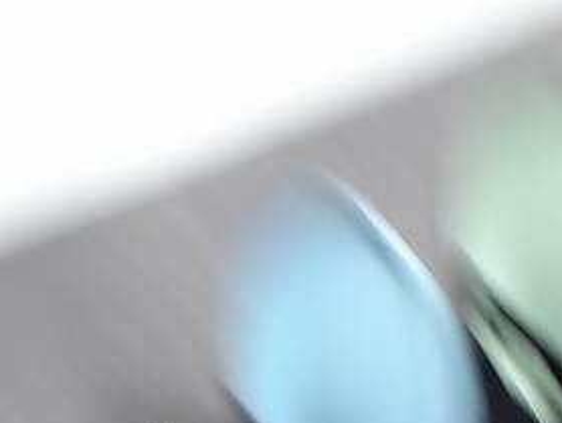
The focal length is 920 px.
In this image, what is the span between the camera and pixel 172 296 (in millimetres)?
694

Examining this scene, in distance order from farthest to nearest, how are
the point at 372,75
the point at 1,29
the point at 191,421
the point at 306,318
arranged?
1. the point at 372,75
2. the point at 1,29
3. the point at 191,421
4. the point at 306,318

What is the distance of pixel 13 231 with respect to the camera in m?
0.786

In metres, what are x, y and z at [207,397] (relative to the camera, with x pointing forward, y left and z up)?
(0.613, 0.049, -0.124)

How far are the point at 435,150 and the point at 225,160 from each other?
0.182 meters

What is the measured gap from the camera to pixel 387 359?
45.3 cm

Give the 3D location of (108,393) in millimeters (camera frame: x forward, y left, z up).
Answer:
(633, 116, -123)

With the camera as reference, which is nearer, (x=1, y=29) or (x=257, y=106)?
(x=1, y=29)

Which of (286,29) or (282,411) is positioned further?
(286,29)

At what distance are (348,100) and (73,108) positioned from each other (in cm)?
23.4

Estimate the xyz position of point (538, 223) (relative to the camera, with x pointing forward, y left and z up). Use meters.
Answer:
(0.546, -0.156, -0.007)

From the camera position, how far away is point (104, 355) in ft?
2.168

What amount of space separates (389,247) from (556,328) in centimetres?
14.3

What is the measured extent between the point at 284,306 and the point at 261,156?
29.2 cm

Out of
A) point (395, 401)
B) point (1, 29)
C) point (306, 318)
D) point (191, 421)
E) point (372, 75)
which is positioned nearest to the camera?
point (395, 401)

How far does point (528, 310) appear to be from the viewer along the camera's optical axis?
1.779 ft

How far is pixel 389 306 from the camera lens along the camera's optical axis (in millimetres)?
451

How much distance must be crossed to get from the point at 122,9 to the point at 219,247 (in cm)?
21.6

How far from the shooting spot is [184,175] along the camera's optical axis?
80.4 centimetres

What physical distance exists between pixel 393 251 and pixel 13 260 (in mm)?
411

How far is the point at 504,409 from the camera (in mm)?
523

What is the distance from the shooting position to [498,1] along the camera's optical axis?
2.970ft

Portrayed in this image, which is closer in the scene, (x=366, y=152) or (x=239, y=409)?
(x=239, y=409)
